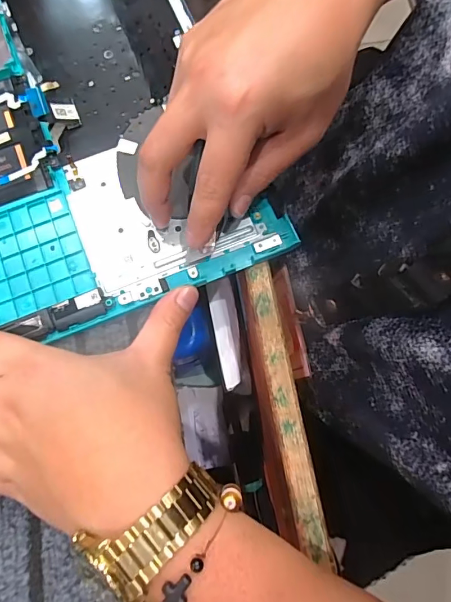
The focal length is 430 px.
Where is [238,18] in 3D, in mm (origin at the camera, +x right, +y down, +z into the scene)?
(6, -150, 225)

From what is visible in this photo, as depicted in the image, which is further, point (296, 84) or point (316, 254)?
point (316, 254)

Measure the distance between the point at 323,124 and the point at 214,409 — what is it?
28.1 centimetres

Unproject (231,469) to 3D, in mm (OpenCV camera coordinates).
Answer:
(5, 162, 423)

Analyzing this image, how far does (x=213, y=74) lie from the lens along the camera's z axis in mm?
215

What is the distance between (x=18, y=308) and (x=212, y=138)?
0.558ft

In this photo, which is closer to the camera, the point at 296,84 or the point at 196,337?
the point at 296,84

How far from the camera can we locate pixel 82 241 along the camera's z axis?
29.6cm

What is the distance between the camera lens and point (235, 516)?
0.211m

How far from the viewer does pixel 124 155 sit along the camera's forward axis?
0.311 metres

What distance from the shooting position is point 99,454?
0.205 metres

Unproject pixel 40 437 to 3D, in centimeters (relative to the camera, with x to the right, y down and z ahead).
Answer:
(-9.3, 6.7, 21.3)

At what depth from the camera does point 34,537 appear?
0.257 meters

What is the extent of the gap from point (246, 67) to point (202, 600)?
24.4 centimetres

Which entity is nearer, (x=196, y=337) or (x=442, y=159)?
(x=442, y=159)

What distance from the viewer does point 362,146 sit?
0.309 metres

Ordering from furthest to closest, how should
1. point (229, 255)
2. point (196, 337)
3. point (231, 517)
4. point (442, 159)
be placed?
point (196, 337) > point (229, 255) > point (442, 159) > point (231, 517)

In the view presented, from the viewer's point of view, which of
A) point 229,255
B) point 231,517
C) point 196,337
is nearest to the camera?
point 231,517

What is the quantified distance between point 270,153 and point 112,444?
0.181 m

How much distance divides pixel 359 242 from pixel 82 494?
235 millimetres

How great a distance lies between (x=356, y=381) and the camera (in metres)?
0.309

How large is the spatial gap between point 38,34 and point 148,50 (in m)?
0.094

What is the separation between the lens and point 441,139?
0.242 meters
